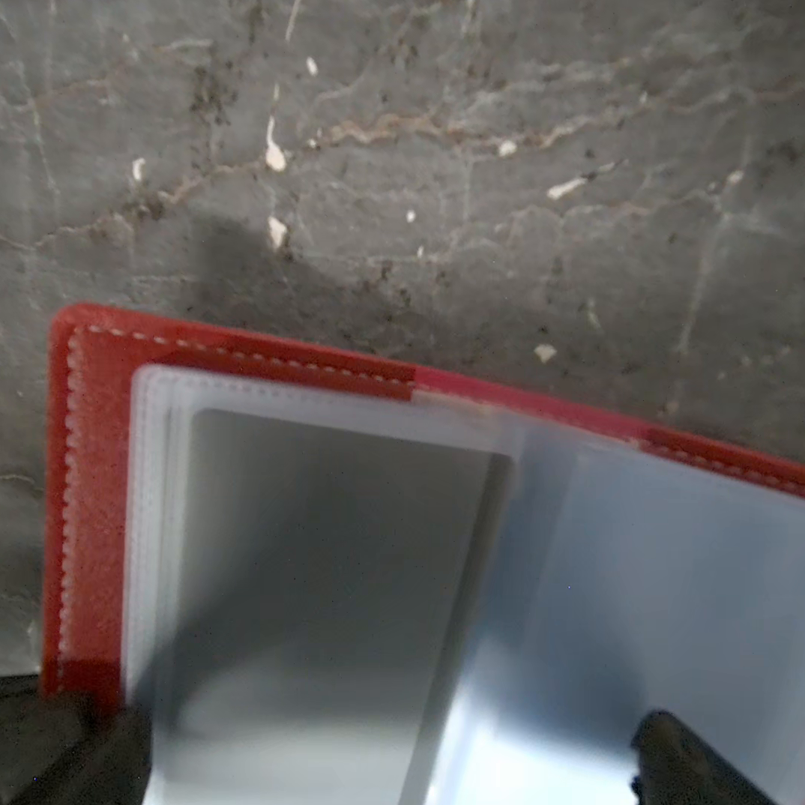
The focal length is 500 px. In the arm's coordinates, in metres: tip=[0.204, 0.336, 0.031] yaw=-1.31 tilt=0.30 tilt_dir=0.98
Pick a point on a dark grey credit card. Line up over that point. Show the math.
Dark grey credit card: pixel (331, 603)
Spot straight below the gripper: (396, 718)
Error right in the picture ≈ -0.011 m
Error up in the picture ≈ 0.026 m
Picture right, in the arm's axes = (cos(yaw), sin(yaw)) = (cos(-1.31), sin(-1.31)) = (0.258, -0.966)
Picture up, in the arm's axes = (-sin(yaw), cos(yaw)) = (0.966, 0.258)
Move = error right * picture right + error up * picture up = -0.011 * (0.258, -0.966) + 0.026 * (0.966, 0.258) = (0.022, 0.017) m
New position = tip + move = (0.204, 0.336) + (0.022, 0.017) = (0.226, 0.353) m
Length of the move = sqrt(0.022^2 + 0.017^2) = 0.028 m
Lined up before the move (within 0.02 m)? 0.028 >= 0.02, so no
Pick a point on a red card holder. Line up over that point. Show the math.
Red card holder: pixel (89, 495)
Spot straight below the gripper: (396, 718)
Error right in the picture ≈ -0.048 m
Error up in the picture ≈ 0.045 m
Picture right, in the arm's axes = (cos(yaw), sin(yaw)) = (cos(-1.31), sin(-1.31)) = (0.258, -0.966)
Picture up, in the arm's axes = (-sin(yaw), cos(yaw)) = (0.966, 0.258)
Move = error right * picture right + error up * picture up = -0.048 * (0.258, -0.966) + 0.045 * (0.966, 0.258) = (0.031, 0.058) m
New position = tip + move = (0.204, 0.336) + (0.031, 0.058) = (0.235, 0.394) m
Length of the move = sqrt(0.031^2 + 0.058^2) = 0.066 m
Lined up before the move (within 0.02 m)? 0.066 >= 0.02, so no
